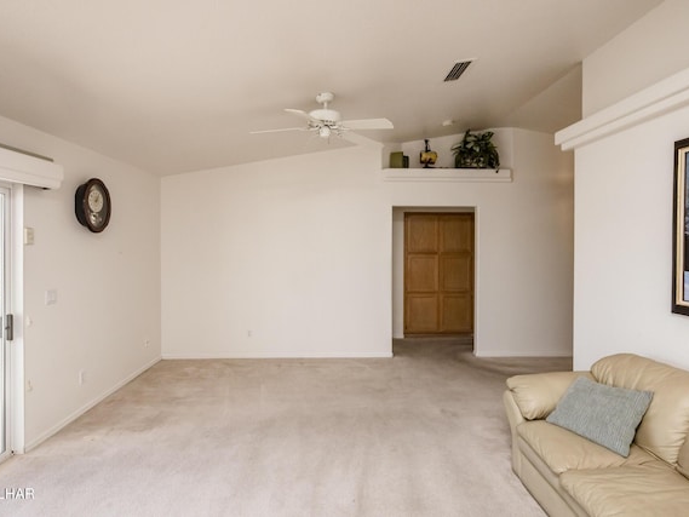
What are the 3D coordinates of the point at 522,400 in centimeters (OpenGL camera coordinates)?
(112, -90, -238)

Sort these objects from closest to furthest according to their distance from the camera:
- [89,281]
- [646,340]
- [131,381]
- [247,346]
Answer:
[646,340], [89,281], [131,381], [247,346]

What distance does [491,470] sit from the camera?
8.16 ft

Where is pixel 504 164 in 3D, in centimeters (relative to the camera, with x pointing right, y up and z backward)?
(226, 134, -533)

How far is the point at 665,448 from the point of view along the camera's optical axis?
188 centimetres

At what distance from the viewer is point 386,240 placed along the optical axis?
524 centimetres

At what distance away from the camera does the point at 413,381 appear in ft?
13.8

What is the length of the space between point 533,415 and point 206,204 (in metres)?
4.52

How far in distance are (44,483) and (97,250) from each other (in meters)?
2.09

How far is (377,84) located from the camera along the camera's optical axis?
10.5 feet

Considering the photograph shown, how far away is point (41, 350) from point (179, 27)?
261 centimetres

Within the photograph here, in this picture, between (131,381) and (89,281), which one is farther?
(131,381)

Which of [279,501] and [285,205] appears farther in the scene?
[285,205]

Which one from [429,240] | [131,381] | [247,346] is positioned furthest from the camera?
[429,240]

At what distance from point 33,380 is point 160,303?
2.36 m

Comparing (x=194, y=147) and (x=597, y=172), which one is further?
(x=194, y=147)

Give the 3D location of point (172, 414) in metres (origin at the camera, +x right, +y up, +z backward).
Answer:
(-1.55, -1.41, -3.31)

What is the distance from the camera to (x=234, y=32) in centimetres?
212

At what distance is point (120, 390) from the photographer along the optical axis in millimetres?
3888

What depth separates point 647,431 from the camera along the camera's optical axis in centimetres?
198

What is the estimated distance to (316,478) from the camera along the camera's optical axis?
2.38 meters

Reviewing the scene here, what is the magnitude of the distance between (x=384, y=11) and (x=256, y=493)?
2956mm

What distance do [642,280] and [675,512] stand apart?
5.15ft
